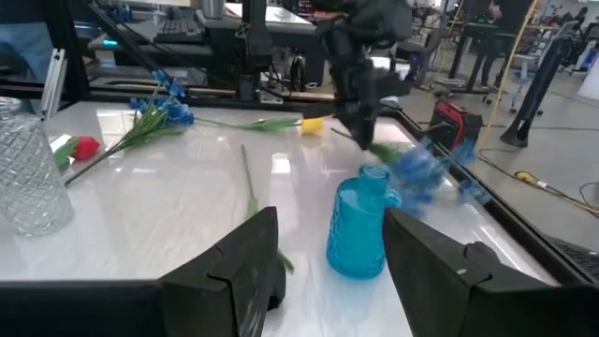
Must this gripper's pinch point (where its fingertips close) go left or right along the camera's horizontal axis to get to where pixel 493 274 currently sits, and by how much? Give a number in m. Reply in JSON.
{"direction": "right", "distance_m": 0.028}

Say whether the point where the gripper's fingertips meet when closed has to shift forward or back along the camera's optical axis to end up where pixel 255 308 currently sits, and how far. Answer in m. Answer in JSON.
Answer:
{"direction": "back", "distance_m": 0.032}

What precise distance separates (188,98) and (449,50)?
485.2 cm

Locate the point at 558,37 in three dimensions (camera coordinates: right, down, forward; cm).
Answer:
(229.3, -121.1, 269.7)

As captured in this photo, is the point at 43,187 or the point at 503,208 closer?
the point at 43,187

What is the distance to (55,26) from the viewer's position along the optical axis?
1.906ft

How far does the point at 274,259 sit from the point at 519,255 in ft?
1.237

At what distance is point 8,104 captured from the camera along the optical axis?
268 mm

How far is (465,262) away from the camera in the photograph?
67 millimetres

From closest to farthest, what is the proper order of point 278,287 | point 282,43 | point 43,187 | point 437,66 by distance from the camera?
point 278,287 < point 43,187 < point 282,43 < point 437,66

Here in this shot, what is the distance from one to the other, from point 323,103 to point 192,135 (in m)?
0.336

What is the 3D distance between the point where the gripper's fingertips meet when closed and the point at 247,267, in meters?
0.048

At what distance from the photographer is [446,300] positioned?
0.066 meters

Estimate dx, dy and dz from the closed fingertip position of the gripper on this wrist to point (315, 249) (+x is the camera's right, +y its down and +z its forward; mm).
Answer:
(3, 67, 225)

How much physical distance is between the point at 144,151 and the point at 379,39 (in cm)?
40.2

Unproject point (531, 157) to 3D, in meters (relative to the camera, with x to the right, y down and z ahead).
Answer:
(2.101, -0.133, 2.768)

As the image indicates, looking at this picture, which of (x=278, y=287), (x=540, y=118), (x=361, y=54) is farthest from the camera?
(x=540, y=118)

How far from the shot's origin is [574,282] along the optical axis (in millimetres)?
320

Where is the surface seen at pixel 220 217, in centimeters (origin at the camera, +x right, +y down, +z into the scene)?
(-10.1, 5.5, 36.6)

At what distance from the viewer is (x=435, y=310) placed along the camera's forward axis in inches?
2.78

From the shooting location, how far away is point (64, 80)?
0.604 meters

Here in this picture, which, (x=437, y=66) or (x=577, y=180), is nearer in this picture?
(x=577, y=180)

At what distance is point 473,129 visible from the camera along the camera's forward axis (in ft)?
8.059

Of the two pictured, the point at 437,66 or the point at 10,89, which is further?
the point at 437,66

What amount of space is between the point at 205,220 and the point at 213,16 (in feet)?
3.065

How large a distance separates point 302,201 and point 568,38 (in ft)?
11.408

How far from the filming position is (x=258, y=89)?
27.53 inches
